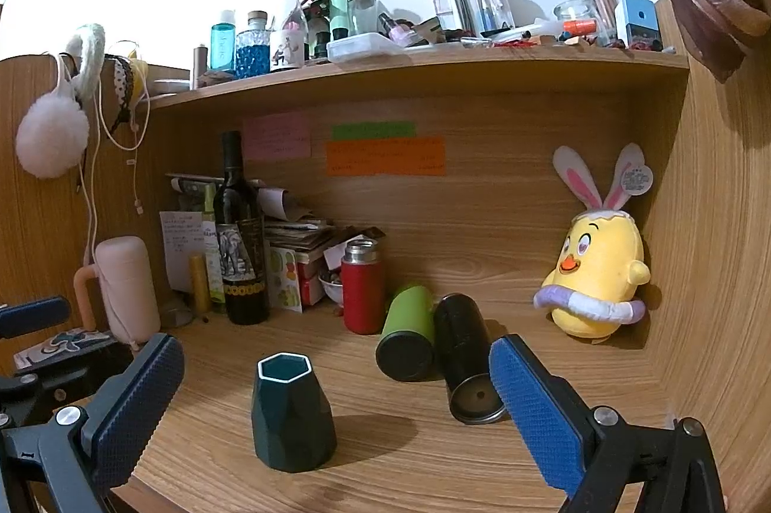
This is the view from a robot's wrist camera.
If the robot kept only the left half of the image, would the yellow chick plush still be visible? no
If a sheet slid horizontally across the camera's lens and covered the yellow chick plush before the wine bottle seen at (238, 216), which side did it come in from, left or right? right
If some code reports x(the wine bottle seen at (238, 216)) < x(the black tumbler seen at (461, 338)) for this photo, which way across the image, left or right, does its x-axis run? right
